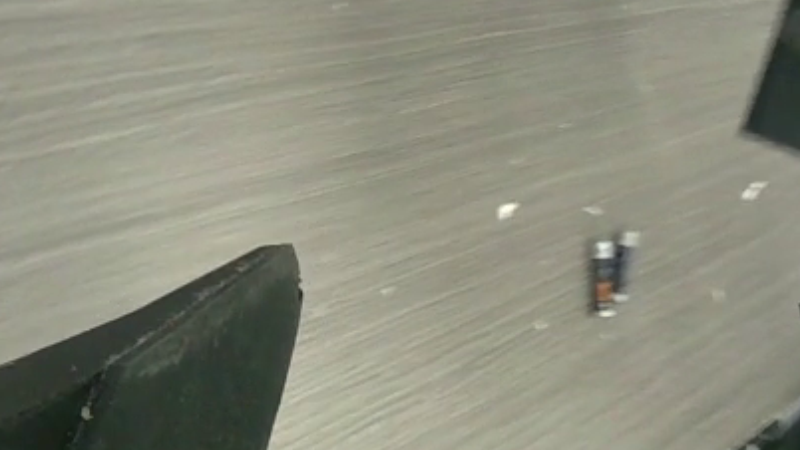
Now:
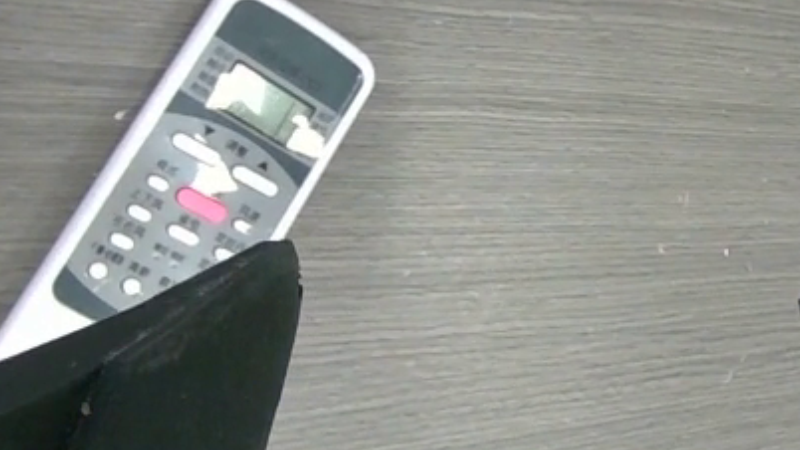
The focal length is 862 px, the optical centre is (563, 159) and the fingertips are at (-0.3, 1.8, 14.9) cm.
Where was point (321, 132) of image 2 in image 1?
out of view
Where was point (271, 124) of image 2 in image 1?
out of view
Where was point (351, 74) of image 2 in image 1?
out of view
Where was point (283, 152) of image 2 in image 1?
out of view
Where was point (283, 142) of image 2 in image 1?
out of view
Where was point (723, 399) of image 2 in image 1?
[431, 425]
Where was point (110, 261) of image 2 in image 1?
out of view
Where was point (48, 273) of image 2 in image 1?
out of view
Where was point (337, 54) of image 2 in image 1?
out of view
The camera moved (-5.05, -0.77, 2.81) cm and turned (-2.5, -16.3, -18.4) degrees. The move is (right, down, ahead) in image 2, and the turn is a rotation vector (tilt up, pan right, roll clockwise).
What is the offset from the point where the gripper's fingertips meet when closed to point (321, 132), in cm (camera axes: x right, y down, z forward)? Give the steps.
Same point in image 1: out of view, so can't triangulate
Depth by eye ≈ 26.7 cm
Right of the camera = (x − centre x) × depth / focal length = (321 − 563) × 26.7 / 862 = -7.5 cm
Down from the camera = (y − centre y) × depth / focal length = (132 − 159) × 26.7 / 862 = -0.8 cm
From the fingertips = (right, down, depth) − fingertips = (-7.5, -0.8, 26.7) − (-0.3, 1.8, 14.9) = (-7.2, -2.6, 11.8) cm
Between the fingers? no
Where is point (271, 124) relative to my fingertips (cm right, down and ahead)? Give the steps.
Same point in image 1: out of view, so can't triangulate
Depth by eye ≈ 25.9 cm
Right of the camera = (x − centre x) × depth / focal length = (271 − 563) × 25.9 / 862 = -8.8 cm
Down from the camera = (y − centre y) × depth / focal length = (124 − 159) × 25.9 / 862 = -1.1 cm
From the fingertips = (right, down, depth) − fingertips = (-8.8, -1.1, 25.9) − (-0.3, 1.8, 14.9) = (-8.5, -2.9, 11.0) cm
Between the fingers? no
